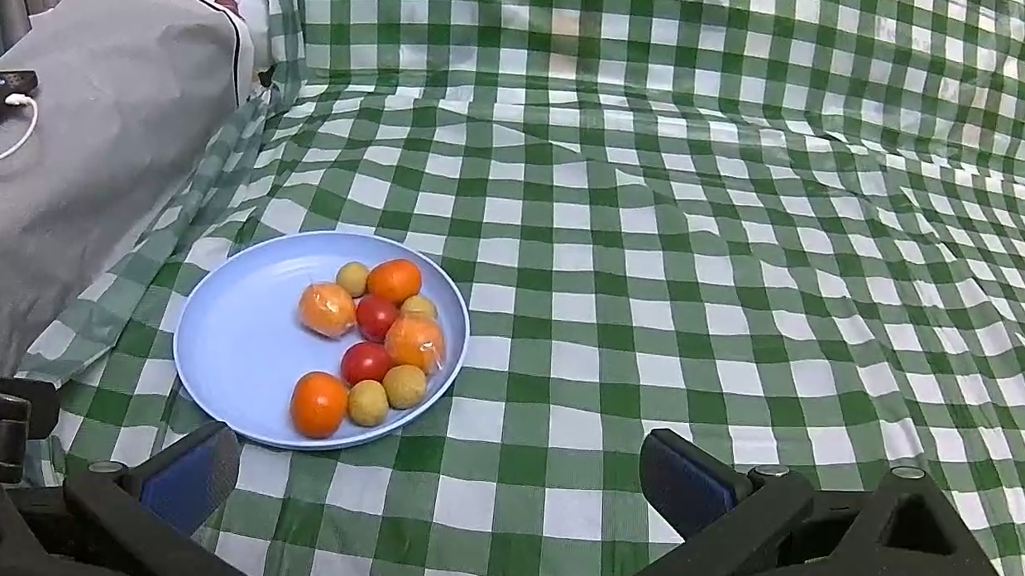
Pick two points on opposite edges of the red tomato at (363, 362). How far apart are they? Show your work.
Real size ≈ 3.2 cm
Opposite edges: (340, 366), (390, 358)
Apparent size = √((390 − 340)² + (366 − 358)²) = 51 px
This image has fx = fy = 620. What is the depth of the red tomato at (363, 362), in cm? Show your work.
Distance from the camera = focal length × real size ÷ apparent size = 620 × 3.2 ÷ 51 = 38.9 cm
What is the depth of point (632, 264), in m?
0.49
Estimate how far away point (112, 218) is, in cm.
47.1
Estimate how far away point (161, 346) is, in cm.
41.2
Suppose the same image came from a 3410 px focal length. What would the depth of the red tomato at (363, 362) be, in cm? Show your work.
Distance from the camera = focal length × real size ÷ apparent size = 3410 × 3.2 ÷ 51 = 214.0 cm
